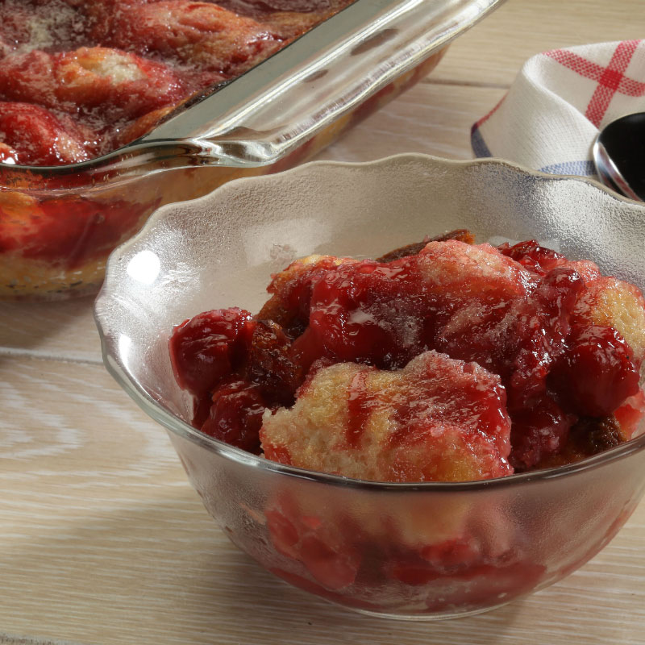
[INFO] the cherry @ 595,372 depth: 31 cm
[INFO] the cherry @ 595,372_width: 2 cm
